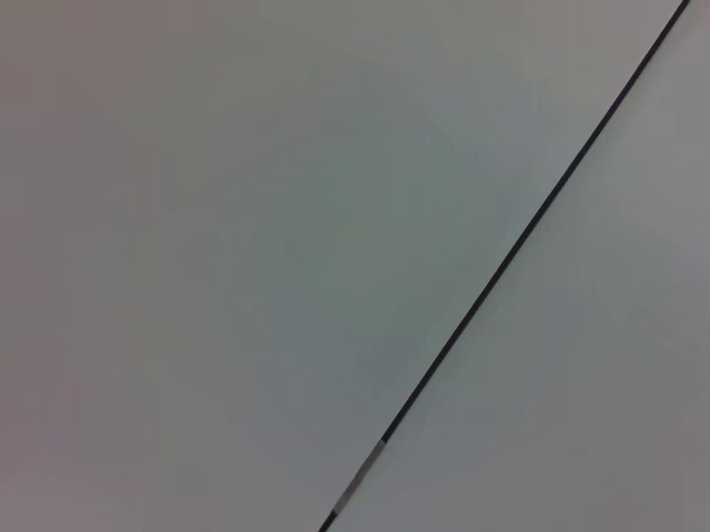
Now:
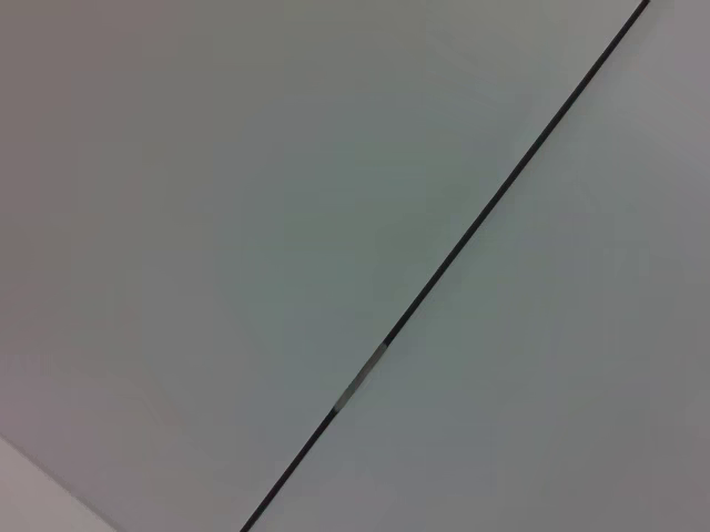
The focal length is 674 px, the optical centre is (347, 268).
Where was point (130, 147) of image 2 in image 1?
[125, 255]
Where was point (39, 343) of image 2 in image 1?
[34, 454]
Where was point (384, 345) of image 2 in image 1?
[382, 441]
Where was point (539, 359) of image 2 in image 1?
[539, 451]
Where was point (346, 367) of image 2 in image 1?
[345, 466]
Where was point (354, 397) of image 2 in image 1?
[354, 497]
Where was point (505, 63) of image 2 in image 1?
[488, 161]
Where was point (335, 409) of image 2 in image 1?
[335, 511]
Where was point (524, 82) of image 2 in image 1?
[507, 178]
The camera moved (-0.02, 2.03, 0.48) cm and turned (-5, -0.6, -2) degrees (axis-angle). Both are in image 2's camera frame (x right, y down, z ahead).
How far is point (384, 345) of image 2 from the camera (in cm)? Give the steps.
Match in image 1: (382, 441)
Lens distortion: small
Corrected for the turn = (382, 441) rotated by (5, 0.6, 2) degrees = (383, 381)
Parallax in y = 381 - 345 = 36 px
Pixels from centre = 381 - 268 = 113 px
Depth = (focal length × move down - pixels from centre × move ahead) / parallax = (674 × 2.03 - 113 × 0.48) / 36 = (1368.22 - 54.24) / 36 = 1313.98 / 36 = 36.5 cm
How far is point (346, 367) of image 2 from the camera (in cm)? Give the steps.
Match in image 1: (345, 466)
Lens distortion: small
Corrected for the turn = (345, 466) rotated by (5, 0.6, 2) degrees = (346, 403)
Parallax in y = 403 - 367 = 36 px
Pixels from centre = 403 - 268 = 135 px
Depth = (focal length × move down - pixels from centre × move ahead) / parallax = (674 × 2.03 - 135 × 0.48) / 36 = (1368.22 - 64.8) / 36 = 1303.42 / 36 = 36.2 cm
